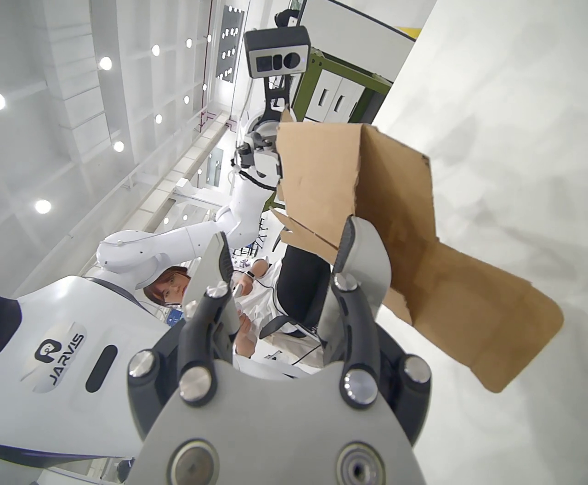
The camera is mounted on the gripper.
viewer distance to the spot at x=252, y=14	184.3 inches
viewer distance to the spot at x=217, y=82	233.1 inches
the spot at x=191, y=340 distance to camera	2.7 inches
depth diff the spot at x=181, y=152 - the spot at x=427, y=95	220.2 inches
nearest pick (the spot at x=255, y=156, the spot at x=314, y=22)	the spot at x=255, y=156
